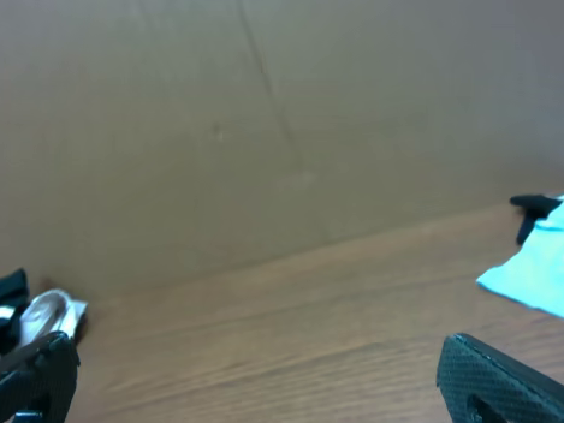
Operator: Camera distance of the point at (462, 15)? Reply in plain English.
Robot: Relative to the camera, the point at (462, 15) sits at a depth of 20.1 in.
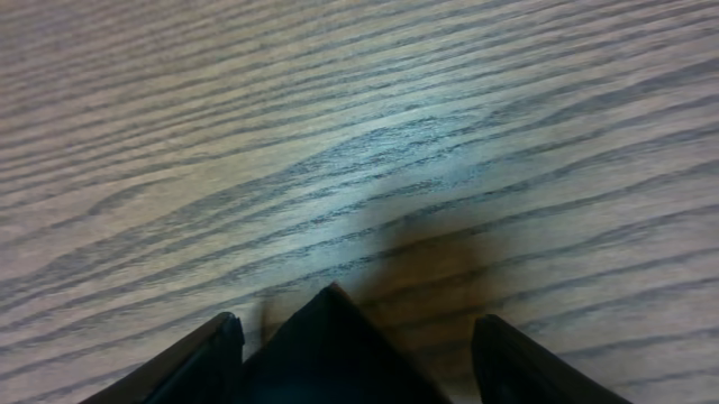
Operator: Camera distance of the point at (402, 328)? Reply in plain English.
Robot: Relative to the camera, the point at (402, 328) sits at a depth of 4.3 in.
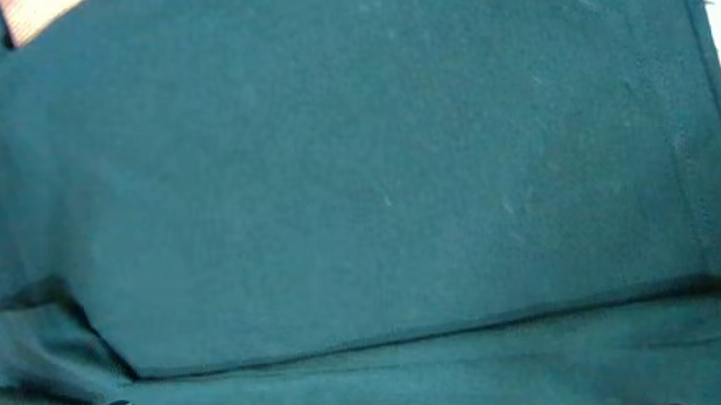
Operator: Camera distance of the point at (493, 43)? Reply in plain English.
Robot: Relative to the camera, the point at (493, 43) sits at a depth of 8.5 in.
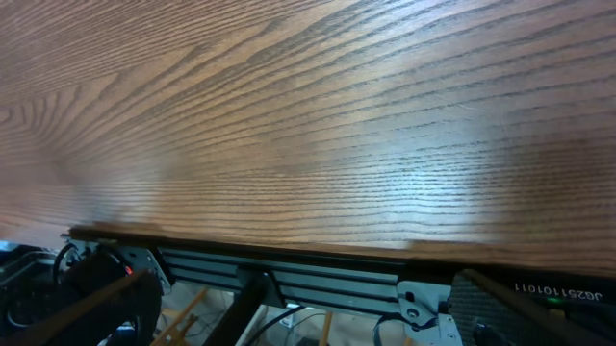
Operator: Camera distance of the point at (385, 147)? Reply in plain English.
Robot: Relative to the camera, the point at (385, 147) sits at a depth of 8.8 in.
